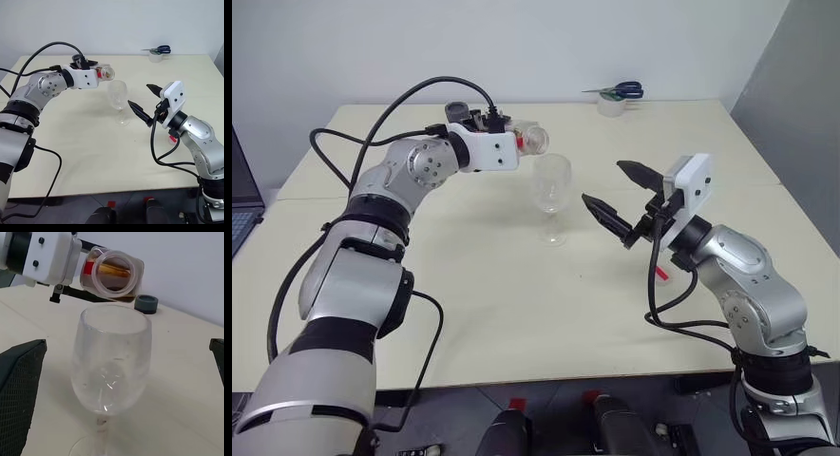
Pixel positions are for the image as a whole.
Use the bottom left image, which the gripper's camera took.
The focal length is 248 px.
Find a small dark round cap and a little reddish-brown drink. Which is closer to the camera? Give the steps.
Small dark round cap: at (146, 304), depth ≈ 64.4 cm
Little reddish-brown drink: at (113, 270), depth ≈ 21.1 cm
Depths: 21.1 < 64.4
Closer: little reddish-brown drink
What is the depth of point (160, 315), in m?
0.651
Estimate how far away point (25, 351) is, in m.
0.083
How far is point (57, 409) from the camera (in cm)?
32.4
